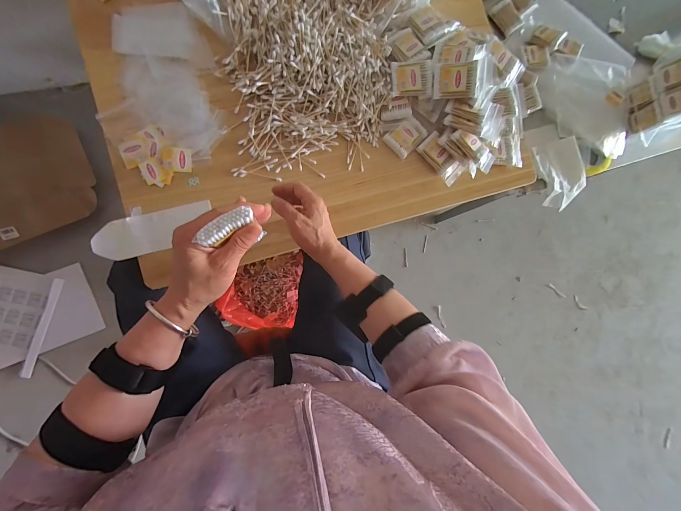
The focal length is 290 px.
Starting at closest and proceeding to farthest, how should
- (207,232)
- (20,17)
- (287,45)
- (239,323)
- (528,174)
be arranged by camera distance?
(207,232)
(287,45)
(528,174)
(239,323)
(20,17)

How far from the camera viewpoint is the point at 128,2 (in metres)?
0.503

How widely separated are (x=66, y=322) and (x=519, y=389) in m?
1.539

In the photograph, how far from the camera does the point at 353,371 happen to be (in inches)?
17.90

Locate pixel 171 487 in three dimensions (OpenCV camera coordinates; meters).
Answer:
(-0.107, 0.147, 0.185)

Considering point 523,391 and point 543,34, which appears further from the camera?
point 523,391

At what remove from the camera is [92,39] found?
48.8 centimetres

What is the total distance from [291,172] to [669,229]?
1.678 meters

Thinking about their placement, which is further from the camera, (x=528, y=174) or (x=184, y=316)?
(x=528, y=174)

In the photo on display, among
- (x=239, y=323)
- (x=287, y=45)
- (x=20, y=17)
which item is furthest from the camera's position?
(x=20, y=17)

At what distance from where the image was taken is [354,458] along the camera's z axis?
19.1 centimetres

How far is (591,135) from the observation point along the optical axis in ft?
2.187

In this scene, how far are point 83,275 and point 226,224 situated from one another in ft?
3.150

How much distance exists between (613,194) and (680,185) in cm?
34.1

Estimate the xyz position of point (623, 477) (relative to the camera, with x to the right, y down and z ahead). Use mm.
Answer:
(1041, 816, 1077)

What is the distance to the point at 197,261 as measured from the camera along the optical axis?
0.940 feet

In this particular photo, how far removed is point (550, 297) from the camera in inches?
44.87

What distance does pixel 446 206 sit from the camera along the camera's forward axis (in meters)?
0.591

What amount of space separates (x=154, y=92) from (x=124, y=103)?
0.169 feet

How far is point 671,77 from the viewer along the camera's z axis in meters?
0.622

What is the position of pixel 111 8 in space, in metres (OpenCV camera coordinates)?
(-0.390, -0.418, 0.498)

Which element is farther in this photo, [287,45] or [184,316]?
[287,45]

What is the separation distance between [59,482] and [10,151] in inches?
40.85
